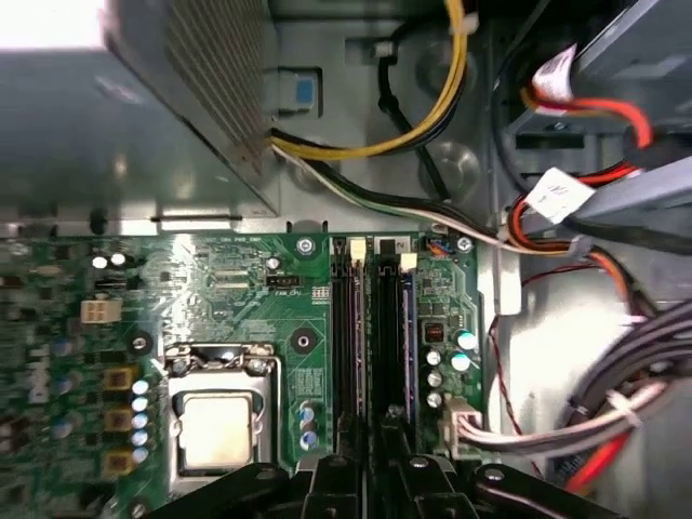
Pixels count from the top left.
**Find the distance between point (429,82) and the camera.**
Roughly 212 mm from the viewpoint.

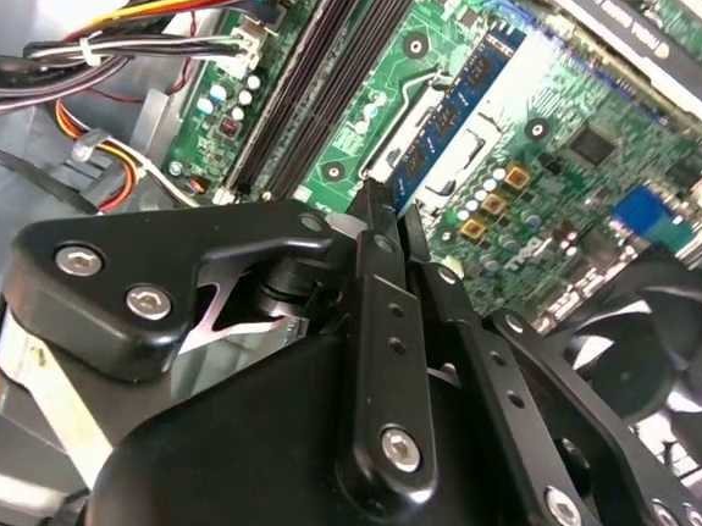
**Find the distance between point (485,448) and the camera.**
Roughly 80 mm from the viewpoint.

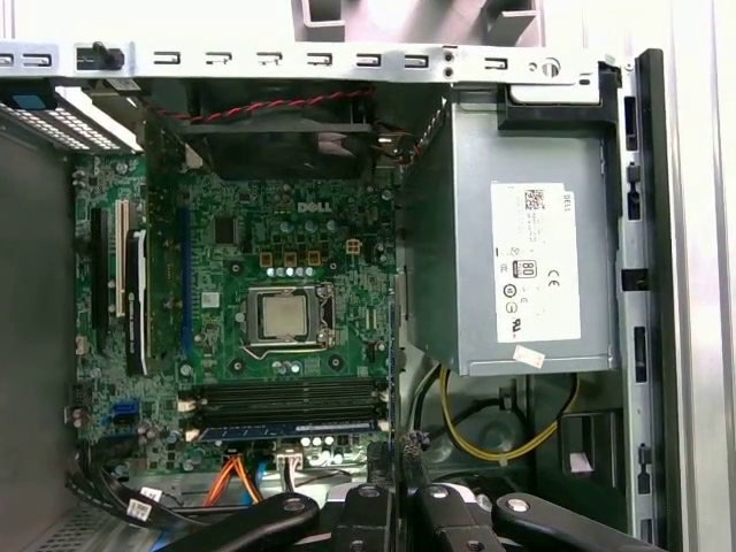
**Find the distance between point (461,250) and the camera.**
Roughly 222 mm from the viewpoint.

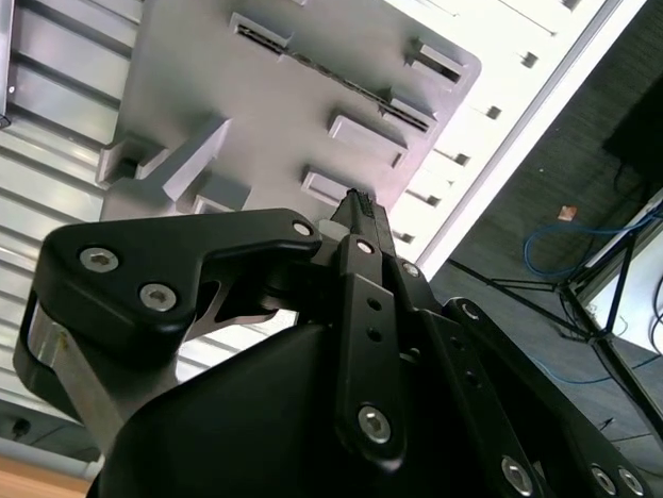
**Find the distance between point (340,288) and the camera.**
Roughly 102 mm from the viewpoint.

